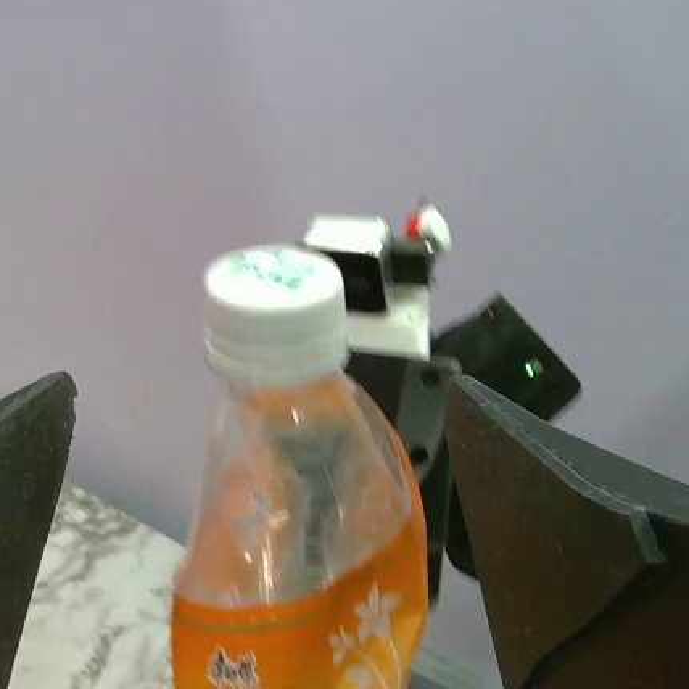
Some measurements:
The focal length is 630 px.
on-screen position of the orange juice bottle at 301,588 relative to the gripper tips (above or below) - below
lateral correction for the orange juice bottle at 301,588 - right
